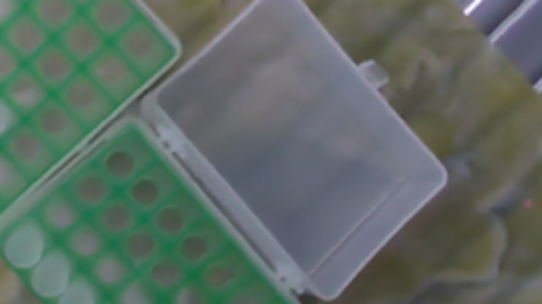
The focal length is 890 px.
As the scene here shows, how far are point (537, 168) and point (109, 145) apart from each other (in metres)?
0.28

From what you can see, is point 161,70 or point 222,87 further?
point 222,87

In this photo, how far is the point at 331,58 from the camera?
0.43 meters

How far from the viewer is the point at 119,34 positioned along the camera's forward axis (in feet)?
1.23

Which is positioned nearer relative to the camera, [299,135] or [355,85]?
[355,85]

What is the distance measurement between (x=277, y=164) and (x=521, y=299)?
0.17m

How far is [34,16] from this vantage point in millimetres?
368

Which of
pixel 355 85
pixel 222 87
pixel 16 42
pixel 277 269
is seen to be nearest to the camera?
pixel 16 42

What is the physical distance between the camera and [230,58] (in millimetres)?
513

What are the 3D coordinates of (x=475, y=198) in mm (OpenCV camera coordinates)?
(118, 27, 546)

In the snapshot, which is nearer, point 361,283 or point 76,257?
point 76,257

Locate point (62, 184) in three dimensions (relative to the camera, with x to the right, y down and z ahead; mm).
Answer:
(-91, 14, 382)

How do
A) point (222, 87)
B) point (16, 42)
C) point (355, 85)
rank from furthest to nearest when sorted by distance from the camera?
point (222, 87)
point (355, 85)
point (16, 42)

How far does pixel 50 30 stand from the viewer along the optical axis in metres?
0.37

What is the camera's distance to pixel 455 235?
54.8 cm

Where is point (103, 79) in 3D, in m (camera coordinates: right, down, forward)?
(-0.071, -0.031, 0.376)

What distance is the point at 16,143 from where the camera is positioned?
1.232 ft

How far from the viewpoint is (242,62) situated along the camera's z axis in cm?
51.4

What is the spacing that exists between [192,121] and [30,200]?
0.15m

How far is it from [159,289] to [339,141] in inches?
6.81

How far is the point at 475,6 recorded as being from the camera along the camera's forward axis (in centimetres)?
52.9

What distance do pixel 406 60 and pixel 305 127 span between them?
0.227 ft

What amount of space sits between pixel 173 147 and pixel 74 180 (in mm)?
46
